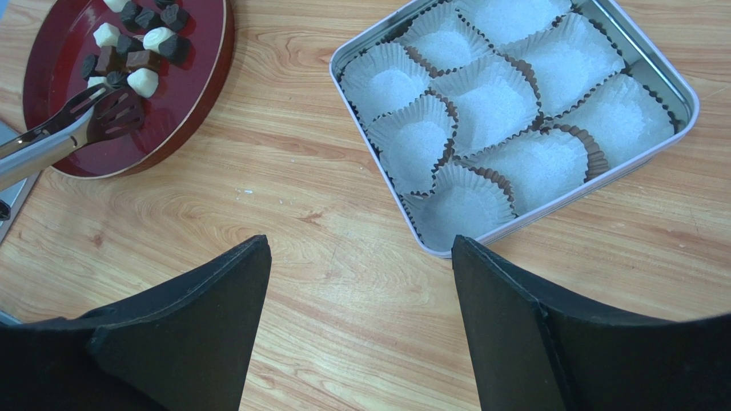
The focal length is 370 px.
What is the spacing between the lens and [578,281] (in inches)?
10.24

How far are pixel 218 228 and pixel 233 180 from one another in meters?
0.050

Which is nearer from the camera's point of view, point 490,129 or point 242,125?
point 490,129

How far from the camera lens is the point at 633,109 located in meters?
0.250

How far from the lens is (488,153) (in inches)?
10.71

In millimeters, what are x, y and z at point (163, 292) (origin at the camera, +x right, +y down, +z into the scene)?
(-49, 22, 91)

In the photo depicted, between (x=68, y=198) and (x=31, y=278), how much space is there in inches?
4.04

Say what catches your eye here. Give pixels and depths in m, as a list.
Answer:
- square tin (687, 94): 0.212 m
- dark red plate (184, 103): 0.404 m
- chocolate (127, 48): 0.424 m

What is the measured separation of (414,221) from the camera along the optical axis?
0.268m

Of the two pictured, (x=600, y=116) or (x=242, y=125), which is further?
(x=242, y=125)

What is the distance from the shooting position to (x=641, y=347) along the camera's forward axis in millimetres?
45

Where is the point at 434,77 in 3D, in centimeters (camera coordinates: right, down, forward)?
(5.8, -9.9, 28.6)

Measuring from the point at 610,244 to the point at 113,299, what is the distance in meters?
0.463

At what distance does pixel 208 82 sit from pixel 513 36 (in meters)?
0.284

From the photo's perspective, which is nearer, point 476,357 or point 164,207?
point 476,357

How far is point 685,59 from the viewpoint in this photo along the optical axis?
266 millimetres

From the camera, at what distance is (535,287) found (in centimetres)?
9.0

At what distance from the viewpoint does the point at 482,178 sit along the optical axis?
0.860ft
